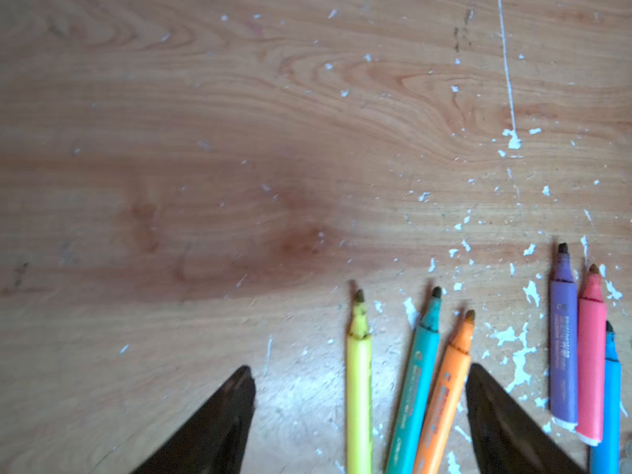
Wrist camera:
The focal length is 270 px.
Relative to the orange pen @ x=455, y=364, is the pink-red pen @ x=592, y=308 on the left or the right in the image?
right

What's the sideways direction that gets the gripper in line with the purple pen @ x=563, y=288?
right

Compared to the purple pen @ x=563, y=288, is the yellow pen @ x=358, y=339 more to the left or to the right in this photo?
left

